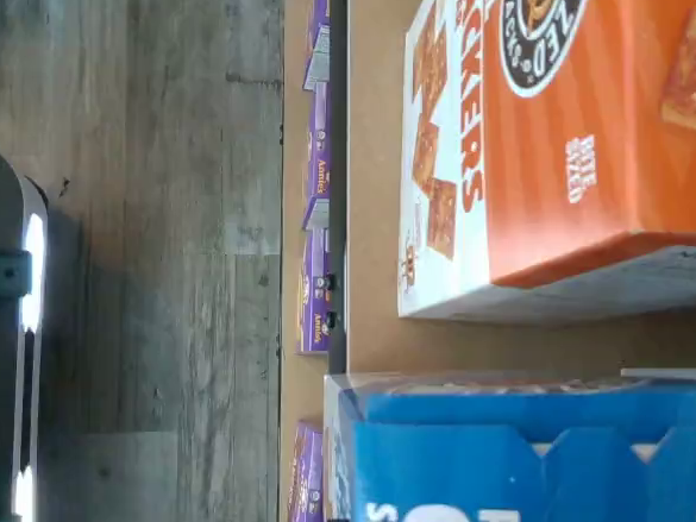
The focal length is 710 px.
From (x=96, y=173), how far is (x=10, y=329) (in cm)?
40.3

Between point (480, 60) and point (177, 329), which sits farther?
point (177, 329)

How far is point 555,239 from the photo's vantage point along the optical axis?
0.161 m

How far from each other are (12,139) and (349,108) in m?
0.823

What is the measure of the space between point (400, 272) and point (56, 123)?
0.849 meters

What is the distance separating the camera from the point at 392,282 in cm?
33.3

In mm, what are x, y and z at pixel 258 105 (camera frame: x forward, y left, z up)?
(1075, 133, 232)

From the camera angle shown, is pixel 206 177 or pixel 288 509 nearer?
pixel 288 509

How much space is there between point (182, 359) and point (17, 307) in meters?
0.352

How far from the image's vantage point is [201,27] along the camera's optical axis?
1.081 meters

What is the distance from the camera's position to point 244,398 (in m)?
1.009

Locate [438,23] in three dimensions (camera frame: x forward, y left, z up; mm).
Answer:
(275, -35, 91)

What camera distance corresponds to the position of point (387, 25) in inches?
13.84

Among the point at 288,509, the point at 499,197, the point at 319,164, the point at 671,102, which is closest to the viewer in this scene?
the point at 671,102

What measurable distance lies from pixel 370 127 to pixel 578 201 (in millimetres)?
204

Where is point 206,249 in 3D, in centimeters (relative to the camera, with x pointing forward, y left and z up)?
(103.3, 20.3, 1.7)

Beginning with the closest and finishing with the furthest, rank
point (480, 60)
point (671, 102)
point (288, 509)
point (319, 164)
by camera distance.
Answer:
point (671, 102), point (480, 60), point (319, 164), point (288, 509)

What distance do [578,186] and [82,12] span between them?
1.064 metres

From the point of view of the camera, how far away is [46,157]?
101.9cm

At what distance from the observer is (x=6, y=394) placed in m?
0.663

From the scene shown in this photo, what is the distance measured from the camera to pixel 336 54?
38.8 centimetres

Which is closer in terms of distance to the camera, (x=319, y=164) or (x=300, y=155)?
(x=319, y=164)

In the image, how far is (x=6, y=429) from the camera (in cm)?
65.9
